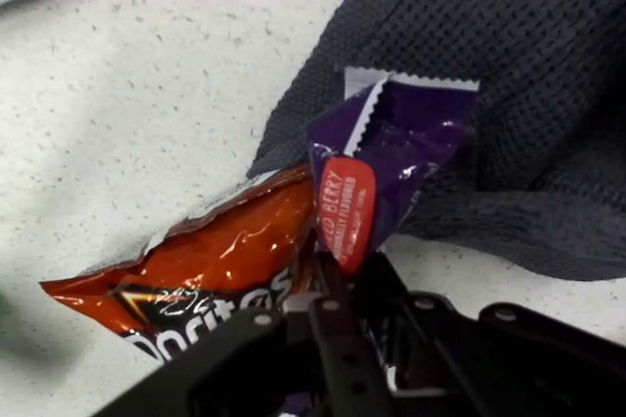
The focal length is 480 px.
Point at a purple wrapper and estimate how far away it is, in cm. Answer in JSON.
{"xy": [406, 145], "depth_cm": 13.8}
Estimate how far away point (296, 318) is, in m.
0.126
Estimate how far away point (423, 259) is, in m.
0.257
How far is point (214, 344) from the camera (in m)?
0.109
